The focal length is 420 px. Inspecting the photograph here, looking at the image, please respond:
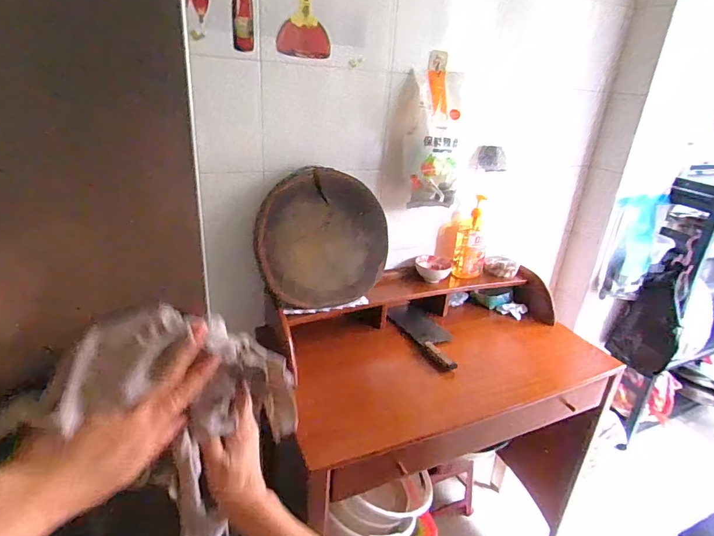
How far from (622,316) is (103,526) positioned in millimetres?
1855

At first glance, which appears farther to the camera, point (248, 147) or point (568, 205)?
point (568, 205)

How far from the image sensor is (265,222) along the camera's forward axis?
1.00 meters

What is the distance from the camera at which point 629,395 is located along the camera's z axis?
1.82 m

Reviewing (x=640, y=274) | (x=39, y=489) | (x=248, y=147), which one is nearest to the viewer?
(x=39, y=489)

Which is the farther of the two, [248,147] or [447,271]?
[447,271]

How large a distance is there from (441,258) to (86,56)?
3.334ft

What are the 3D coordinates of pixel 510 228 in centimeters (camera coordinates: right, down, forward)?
(69.9, -18.1, 188.9)

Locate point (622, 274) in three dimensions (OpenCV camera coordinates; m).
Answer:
(0.961, 0.021, 1.487)

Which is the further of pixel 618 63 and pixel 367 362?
pixel 618 63

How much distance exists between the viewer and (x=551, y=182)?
166.1cm

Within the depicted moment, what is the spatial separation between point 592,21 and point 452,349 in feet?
4.30

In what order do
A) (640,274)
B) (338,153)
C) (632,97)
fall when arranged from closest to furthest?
(338,153) → (632,97) → (640,274)

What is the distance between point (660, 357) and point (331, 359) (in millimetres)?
1306

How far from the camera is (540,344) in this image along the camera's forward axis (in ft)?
4.08

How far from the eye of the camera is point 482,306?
1365mm

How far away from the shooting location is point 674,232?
5.838 ft

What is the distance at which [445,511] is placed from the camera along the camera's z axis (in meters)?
1.57

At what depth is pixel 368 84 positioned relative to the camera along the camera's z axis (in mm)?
1047

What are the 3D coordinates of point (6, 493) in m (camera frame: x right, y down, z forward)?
(-0.223, 0.143, 0.282)

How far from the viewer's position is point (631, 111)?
130.4 centimetres

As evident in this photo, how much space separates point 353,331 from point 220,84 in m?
0.71

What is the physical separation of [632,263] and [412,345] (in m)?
0.96
